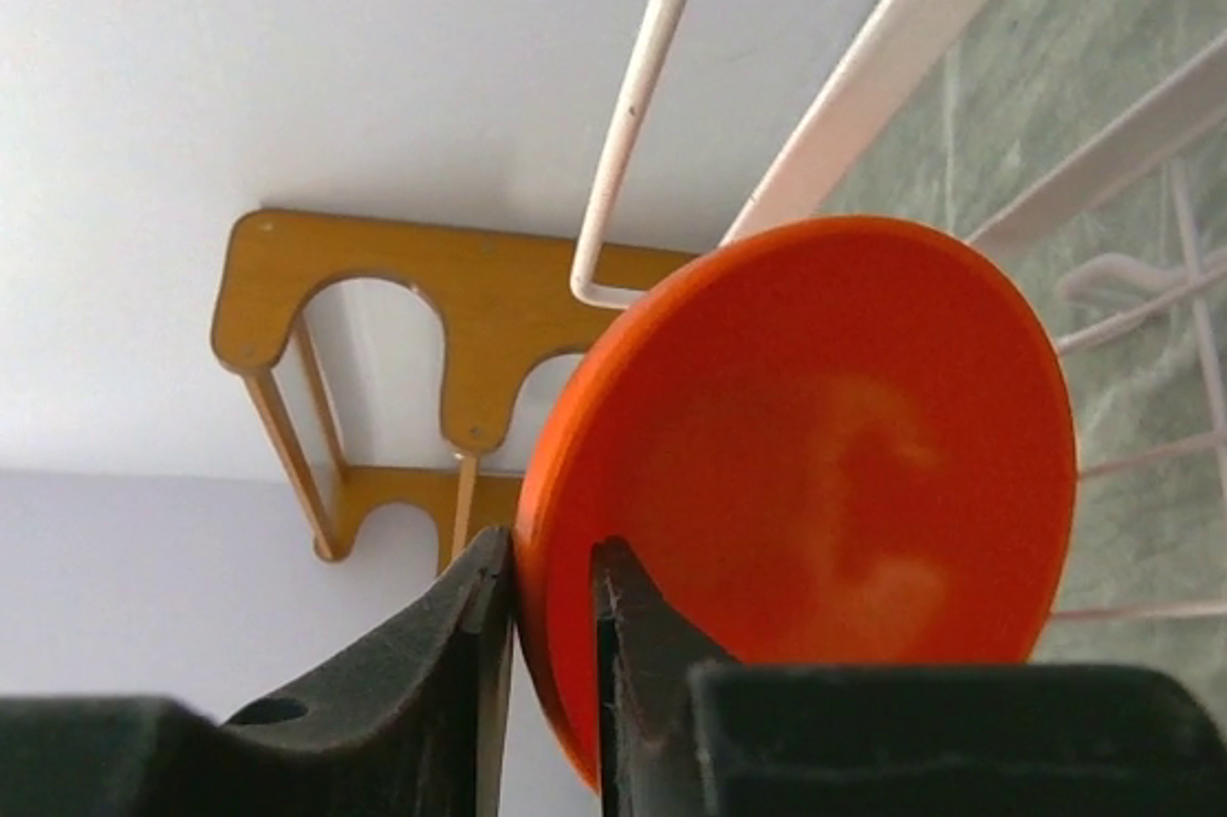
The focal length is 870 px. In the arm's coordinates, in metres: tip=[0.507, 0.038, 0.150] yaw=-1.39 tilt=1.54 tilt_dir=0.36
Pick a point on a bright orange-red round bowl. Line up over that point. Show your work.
Bright orange-red round bowl: pixel (822, 430)
Going straight down, the gripper lands at: (573, 542)
Error right in the image: about -0.008 m (measured in the arm's xy plane; from this camera angle, the point appears right of the landing spot)
Error up in the image: about 0.032 m
Image right, in the arm's axes = (cos(yaw), sin(yaw)) = (cos(-1.39), sin(-1.39)) = (0.180, -0.984)
Image up, in the arm's axes = (-sin(yaw), cos(yaw)) = (0.984, 0.180)
Move = error right * image right + error up * image up = -0.008 * (0.180, -0.984) + 0.032 * (0.984, 0.180) = (0.030, 0.014) m
New position = tip + move = (0.507, 0.038) + (0.030, 0.014) = (0.537, 0.052) m
Length of the move = sqrt(0.030^2 + 0.014^2) = 0.033 m
Lined up already (within 0.02 m)? 0.033 >= 0.02, so no
